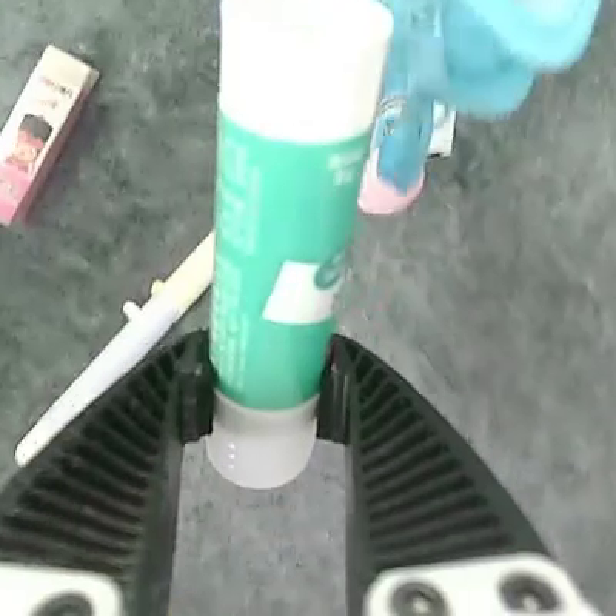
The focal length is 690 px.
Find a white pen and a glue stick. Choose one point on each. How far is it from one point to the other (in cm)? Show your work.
White pen: pixel (117, 347), depth ~ 23.9 cm
Glue stick: pixel (287, 233), depth ~ 9.8 cm
Gap across the image ~ 7.3 cm
Depth gap = 23.9 - 9.8 = 14.1 cm
Total distance = sqrt(gap across the image**2 + depth gap**2) = sqrt(7.3**2 + 14.1**2) = 15.9 cm
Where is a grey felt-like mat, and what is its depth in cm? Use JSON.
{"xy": [604, 339], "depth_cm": 25.8}
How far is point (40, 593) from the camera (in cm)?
7.1
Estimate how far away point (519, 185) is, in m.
0.251
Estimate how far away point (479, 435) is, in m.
0.258
